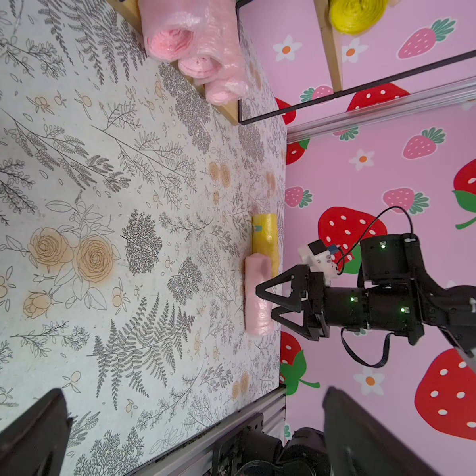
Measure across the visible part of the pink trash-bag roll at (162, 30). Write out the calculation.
True size ≈ 5.8 cm
Endpoints: (142, 30), (200, 30)
Apparent size = 200 − 142 = 58 px
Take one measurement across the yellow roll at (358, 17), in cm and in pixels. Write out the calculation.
True size ≈ 4.6 cm
Endpoints: (330, 17), (381, 17)
Apparent size = 381 − 330 = 51 px
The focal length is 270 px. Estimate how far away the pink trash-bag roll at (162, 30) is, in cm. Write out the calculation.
Distance = focal length × true size ÷ apparent size = 270 × 5.8 ÷ 58 = 27.0 cm
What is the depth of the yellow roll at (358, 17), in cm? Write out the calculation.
Distance = focal length × true size ÷ apparent size = 270 × 4.6 ÷ 51 = 24.4 cm
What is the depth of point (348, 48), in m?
0.60
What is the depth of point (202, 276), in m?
0.38
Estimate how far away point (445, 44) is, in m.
0.57
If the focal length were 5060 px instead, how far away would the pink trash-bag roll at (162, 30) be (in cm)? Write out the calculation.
Distance = focal length × true size ÷ apparent size = 5060 × 5.8 ÷ 58 = 506.0 cm
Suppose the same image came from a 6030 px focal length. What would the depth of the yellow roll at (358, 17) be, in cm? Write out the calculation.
Distance = focal length × true size ÷ apparent size = 6030 × 4.6 ÷ 51 = 543.9 cm
